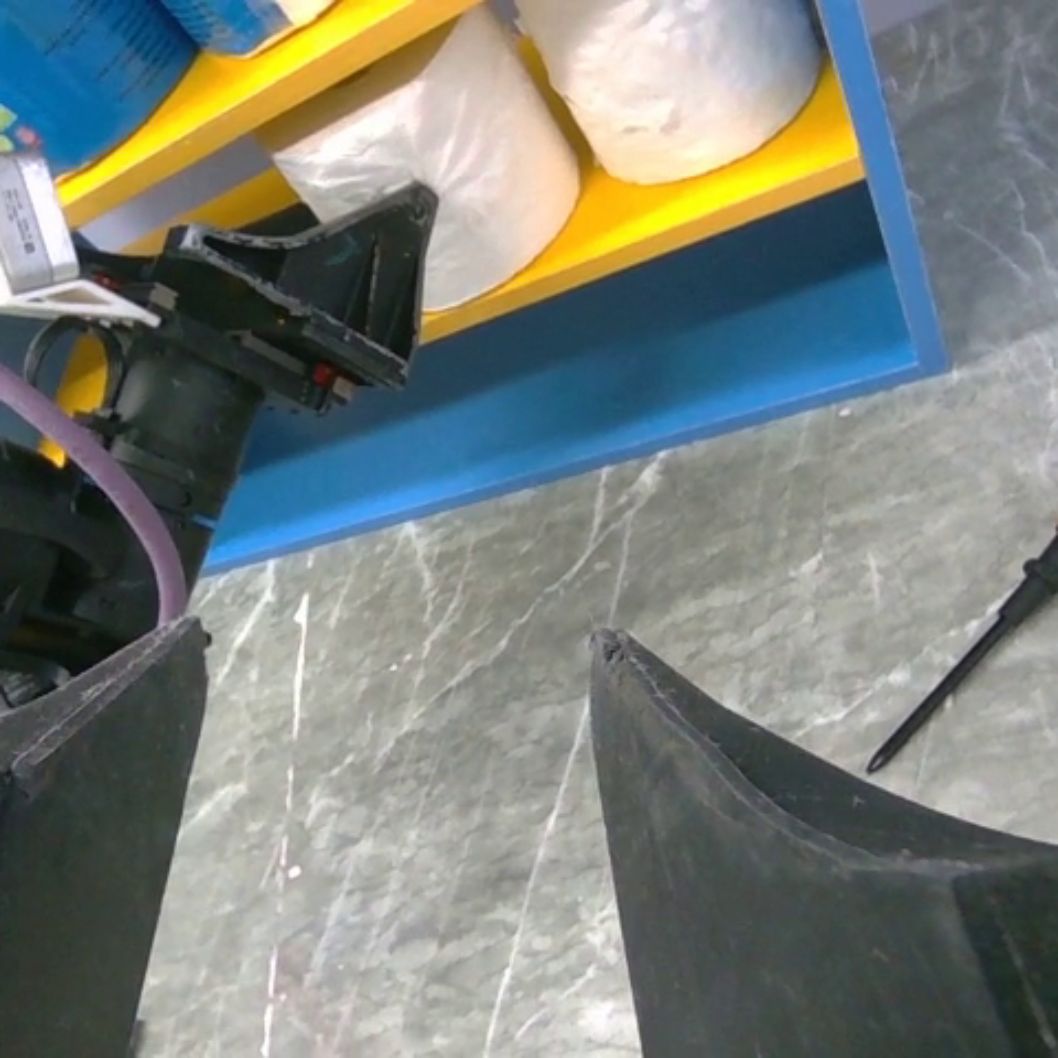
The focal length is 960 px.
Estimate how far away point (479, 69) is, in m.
0.371
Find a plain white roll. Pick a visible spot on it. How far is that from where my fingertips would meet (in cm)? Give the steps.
Where the fingertips would meet: at (390, 645), depth ≈ 14.9 cm
Plain white roll: at (686, 76), depth ≈ 35.8 cm
Ahead = object depth − fingertip depth = 35.8 − 14.9 = 20.9 cm
Right of the fingertips ≈ 10.3 cm
Down from the fingertips ≈ -18.8 cm
Total distance = √(ahead² + right² + down²) = √(20.9² + 10.3² + (-18.8)²) = 29.9 cm
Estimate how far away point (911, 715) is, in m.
0.386
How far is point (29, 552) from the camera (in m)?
0.318
